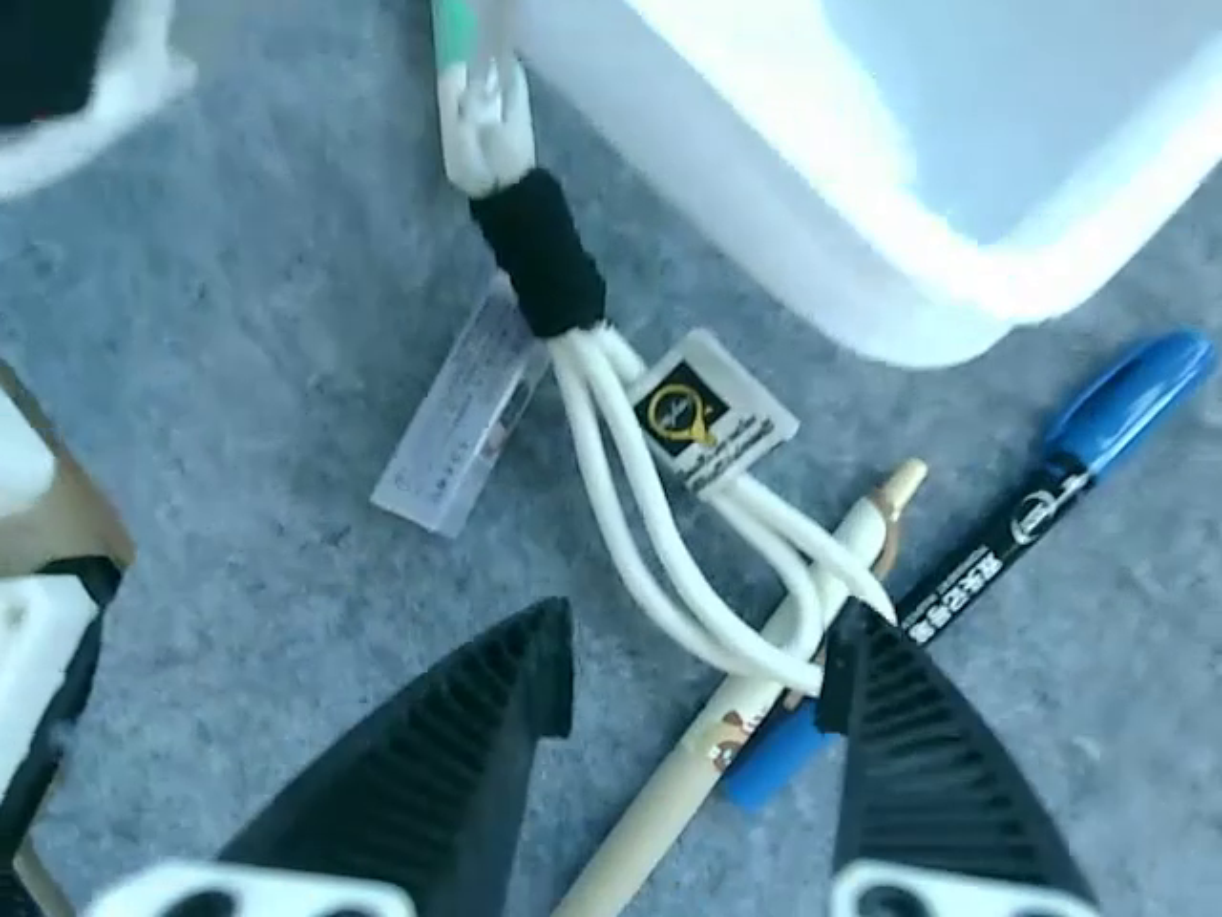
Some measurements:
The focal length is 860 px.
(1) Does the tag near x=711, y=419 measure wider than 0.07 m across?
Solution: nope
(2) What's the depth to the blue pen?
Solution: 0.182 m
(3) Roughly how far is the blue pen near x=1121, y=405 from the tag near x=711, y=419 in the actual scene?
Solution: 0.088 m
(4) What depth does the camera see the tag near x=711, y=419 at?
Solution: 0.171 m
